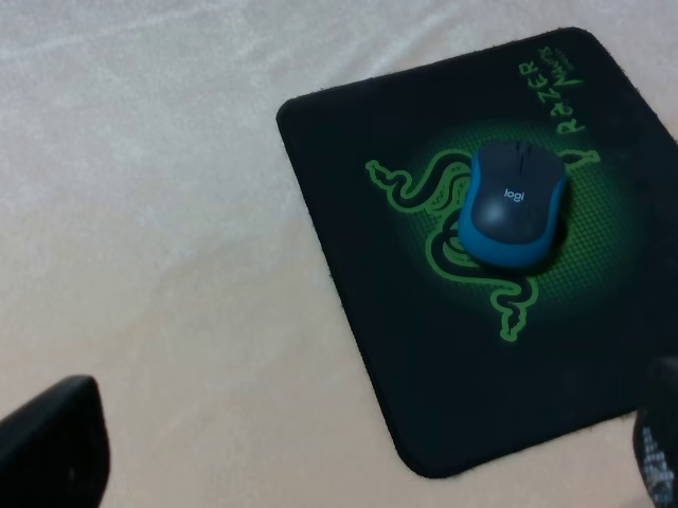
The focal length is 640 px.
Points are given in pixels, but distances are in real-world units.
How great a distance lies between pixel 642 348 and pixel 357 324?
159 mm

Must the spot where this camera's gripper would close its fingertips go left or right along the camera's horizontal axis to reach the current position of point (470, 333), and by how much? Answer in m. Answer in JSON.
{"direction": "right", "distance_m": 0.068}

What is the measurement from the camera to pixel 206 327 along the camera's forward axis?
1.231ft

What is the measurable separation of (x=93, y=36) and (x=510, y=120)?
0.323m

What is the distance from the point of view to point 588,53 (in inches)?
18.77

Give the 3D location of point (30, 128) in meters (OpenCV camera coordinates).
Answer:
(-0.221, -0.091, 0.456)

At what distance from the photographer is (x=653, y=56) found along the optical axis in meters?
0.477

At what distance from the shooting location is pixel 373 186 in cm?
42.0

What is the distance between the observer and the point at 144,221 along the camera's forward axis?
41.4 cm

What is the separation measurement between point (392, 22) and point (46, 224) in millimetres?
293

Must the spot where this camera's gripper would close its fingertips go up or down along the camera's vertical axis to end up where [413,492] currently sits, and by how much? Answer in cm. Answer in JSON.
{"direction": "down", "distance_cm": 8.9}

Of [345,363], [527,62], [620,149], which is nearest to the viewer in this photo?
[345,363]

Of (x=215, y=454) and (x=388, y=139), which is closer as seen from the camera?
(x=215, y=454)

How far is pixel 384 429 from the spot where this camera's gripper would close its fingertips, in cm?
22.8

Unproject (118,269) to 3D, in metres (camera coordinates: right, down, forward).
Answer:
(-0.139, 0.007, 0.396)

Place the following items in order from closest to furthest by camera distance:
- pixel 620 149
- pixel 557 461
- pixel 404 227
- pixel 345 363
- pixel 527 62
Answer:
pixel 557 461 < pixel 345 363 < pixel 404 227 < pixel 620 149 < pixel 527 62

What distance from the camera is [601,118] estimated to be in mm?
444

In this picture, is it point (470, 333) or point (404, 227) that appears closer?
point (470, 333)

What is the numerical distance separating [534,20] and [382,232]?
0.229 m

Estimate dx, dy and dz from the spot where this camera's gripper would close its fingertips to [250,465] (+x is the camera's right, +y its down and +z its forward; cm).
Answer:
(-5.2, 7.8, 21.1)

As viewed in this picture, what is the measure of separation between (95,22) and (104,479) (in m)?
0.499

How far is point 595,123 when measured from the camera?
442mm

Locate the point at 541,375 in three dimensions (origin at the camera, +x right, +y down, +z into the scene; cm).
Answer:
(10.7, 6.4, 35.2)

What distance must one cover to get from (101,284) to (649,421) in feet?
1.150

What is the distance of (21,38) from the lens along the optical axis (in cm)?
50.3

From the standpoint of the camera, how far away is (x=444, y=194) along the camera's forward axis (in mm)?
415

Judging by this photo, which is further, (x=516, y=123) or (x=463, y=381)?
(x=516, y=123)
